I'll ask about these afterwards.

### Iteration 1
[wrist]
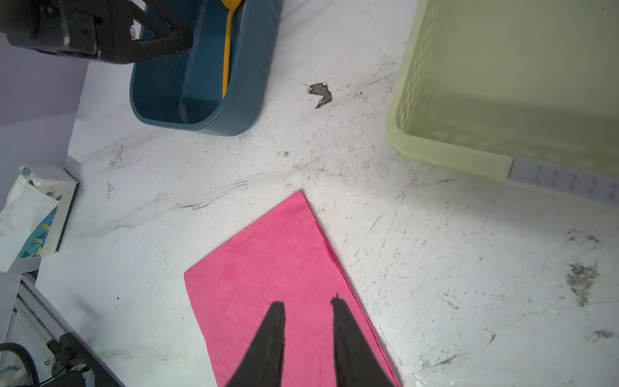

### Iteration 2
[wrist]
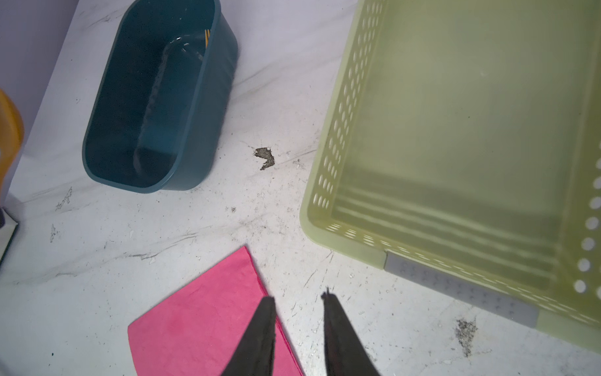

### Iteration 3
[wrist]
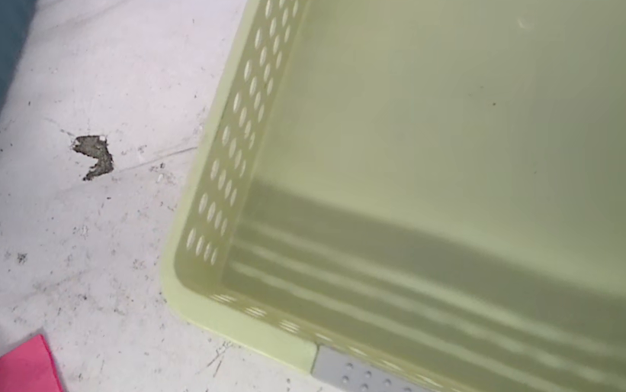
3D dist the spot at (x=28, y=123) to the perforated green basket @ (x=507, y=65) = 27 centimetres.
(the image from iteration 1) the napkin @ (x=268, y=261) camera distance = 24 centimetres.
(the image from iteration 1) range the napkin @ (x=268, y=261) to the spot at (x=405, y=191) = 16 centimetres.
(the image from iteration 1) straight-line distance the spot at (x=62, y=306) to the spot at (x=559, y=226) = 70 centimetres.
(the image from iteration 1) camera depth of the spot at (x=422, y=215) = 19 centimetres.
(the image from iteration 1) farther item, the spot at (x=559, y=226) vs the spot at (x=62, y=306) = The spot at (x=62, y=306).
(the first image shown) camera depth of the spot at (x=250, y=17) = 21 centimetres.
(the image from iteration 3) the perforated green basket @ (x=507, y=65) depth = 30 centimetres.
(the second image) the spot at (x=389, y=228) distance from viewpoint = 22 centimetres.
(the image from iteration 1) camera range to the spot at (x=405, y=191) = 20 centimetres.
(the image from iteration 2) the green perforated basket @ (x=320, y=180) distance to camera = 18 centimetres.
